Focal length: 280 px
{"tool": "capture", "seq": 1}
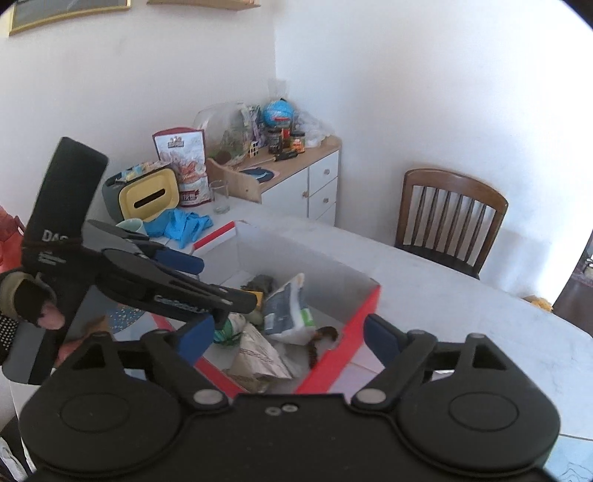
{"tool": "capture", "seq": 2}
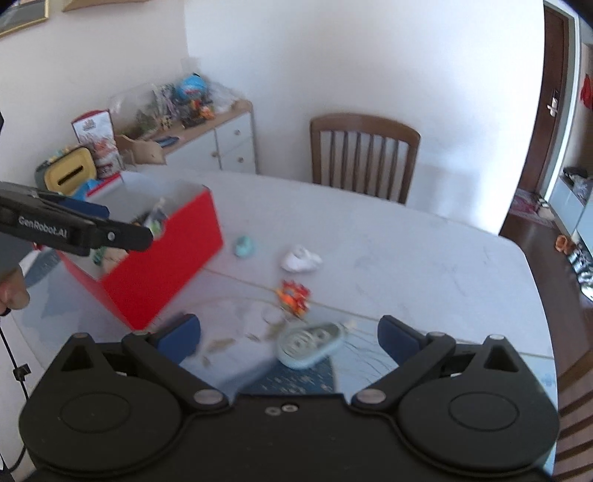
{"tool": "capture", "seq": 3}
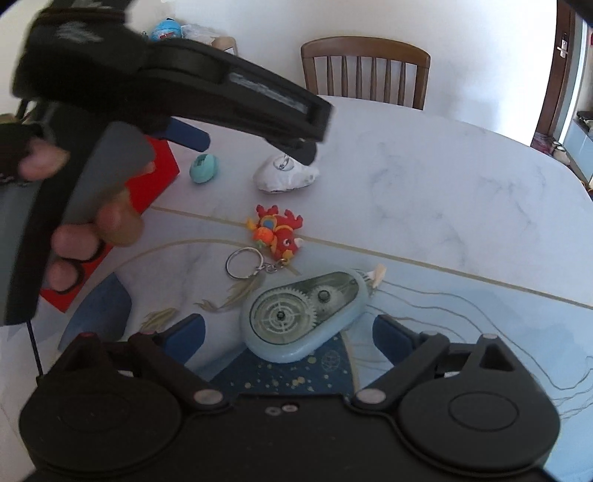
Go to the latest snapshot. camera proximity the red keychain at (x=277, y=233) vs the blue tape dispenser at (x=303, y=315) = blue tape dispenser
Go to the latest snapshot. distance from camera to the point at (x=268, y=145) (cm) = 31
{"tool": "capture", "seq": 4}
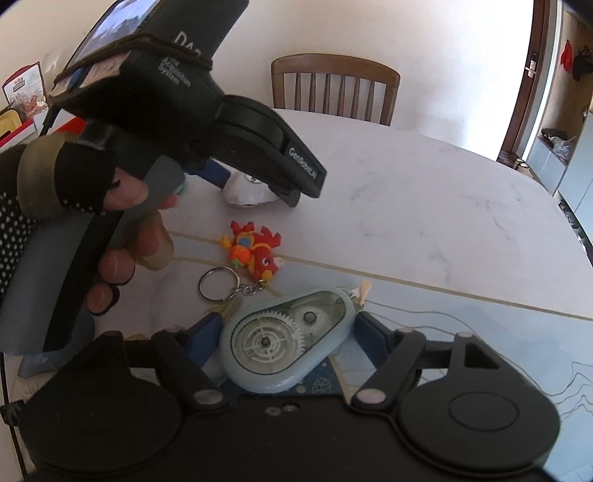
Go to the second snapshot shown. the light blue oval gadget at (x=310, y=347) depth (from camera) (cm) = 29
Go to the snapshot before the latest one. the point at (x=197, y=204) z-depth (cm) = 26
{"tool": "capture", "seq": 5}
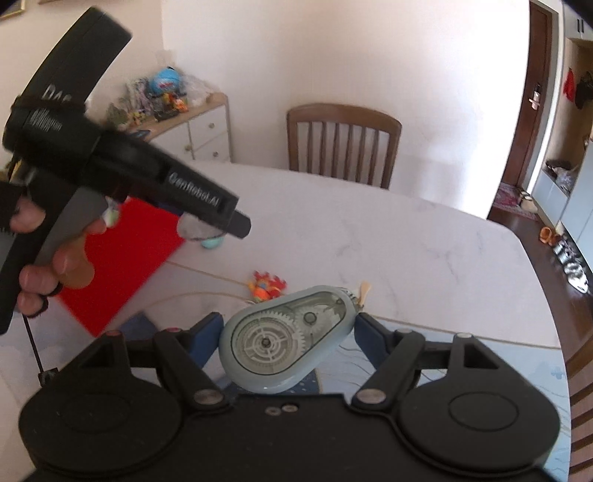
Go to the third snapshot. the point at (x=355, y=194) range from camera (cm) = 24
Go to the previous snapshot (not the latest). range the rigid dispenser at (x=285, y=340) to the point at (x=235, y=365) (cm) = 3
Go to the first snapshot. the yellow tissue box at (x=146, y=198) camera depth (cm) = 64
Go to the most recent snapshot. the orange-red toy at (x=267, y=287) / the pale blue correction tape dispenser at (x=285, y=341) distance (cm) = 18
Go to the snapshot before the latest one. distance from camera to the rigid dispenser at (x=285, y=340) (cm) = 13
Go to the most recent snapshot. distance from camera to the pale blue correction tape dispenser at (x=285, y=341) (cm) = 13
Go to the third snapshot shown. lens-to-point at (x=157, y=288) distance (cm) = 20
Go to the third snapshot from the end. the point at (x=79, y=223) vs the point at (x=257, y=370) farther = point at (x=257, y=370)
